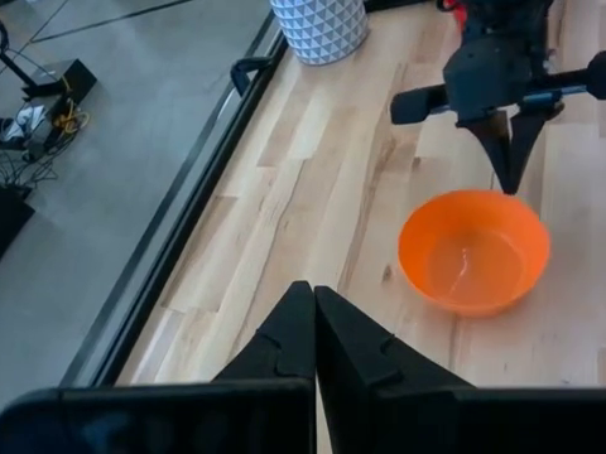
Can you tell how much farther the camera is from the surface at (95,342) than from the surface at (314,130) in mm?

~1193 millimetres

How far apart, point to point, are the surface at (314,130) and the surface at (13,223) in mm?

~2686 millimetres

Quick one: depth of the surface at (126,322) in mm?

~484 millimetres

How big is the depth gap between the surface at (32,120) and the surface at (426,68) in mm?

~2519 millimetres

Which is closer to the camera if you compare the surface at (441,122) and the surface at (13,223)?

The surface at (441,122)

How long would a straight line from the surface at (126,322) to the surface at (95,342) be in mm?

~1532 millimetres

